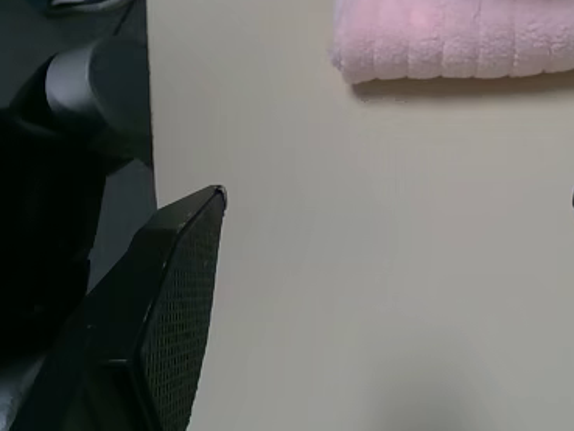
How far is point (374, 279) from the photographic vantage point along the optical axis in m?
0.224

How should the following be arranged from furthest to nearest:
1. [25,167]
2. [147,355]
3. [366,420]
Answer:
1. [25,167]
2. [366,420]
3. [147,355]

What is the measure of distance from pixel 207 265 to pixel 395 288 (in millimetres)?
114

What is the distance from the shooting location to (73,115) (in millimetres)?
453

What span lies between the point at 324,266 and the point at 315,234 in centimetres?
1.4

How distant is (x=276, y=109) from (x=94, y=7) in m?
1.268

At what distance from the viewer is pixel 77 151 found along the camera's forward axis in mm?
461

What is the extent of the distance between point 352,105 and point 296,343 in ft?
0.320

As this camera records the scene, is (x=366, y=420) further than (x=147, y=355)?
Yes

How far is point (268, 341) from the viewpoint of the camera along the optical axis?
22.9 centimetres

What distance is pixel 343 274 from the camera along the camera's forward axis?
22.9cm

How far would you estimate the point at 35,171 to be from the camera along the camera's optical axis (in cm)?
43.1

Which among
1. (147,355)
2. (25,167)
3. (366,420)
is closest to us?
(147,355)

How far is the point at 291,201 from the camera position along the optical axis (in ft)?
0.806

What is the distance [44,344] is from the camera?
44.0 centimetres

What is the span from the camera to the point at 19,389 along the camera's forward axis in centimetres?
40.8

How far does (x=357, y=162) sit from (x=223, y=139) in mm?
62

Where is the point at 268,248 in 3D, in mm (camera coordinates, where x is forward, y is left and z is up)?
(242, 7, -12)

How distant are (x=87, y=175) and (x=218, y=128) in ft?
0.758

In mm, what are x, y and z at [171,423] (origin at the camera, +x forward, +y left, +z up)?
(97, 17, -32)

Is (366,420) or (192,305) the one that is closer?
(192,305)

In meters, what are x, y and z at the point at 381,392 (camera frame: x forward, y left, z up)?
(0.209, -0.032, -0.060)
